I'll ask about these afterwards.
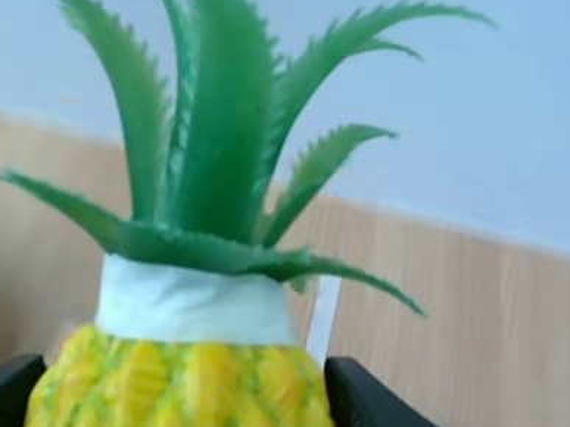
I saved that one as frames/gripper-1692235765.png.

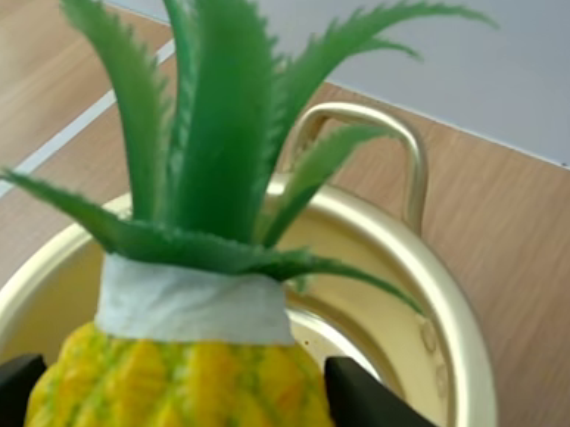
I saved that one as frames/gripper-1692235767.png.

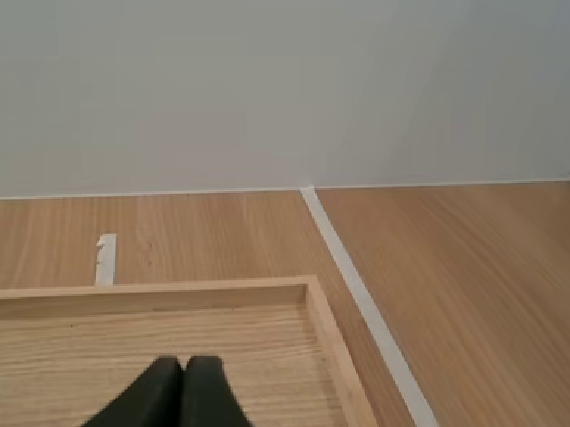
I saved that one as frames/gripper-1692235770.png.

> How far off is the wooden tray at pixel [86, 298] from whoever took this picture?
about 31.7 centimeters
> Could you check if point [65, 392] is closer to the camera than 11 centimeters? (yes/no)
no
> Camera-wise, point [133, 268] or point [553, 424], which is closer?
point [553, 424]
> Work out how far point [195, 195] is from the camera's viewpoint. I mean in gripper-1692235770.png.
about 47.3 centimeters
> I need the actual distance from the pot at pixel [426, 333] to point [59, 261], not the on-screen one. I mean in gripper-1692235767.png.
about 12.9 centimeters
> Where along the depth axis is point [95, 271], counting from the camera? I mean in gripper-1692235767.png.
about 21.1 centimeters
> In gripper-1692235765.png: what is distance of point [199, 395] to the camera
about 8.6 centimeters
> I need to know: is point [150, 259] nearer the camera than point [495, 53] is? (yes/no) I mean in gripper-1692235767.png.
yes
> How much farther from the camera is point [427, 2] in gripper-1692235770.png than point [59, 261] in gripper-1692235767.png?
22.4 centimeters
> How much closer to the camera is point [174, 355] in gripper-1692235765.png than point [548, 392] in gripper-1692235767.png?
13.6 centimeters
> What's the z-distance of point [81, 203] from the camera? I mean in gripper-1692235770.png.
about 44.4 centimeters
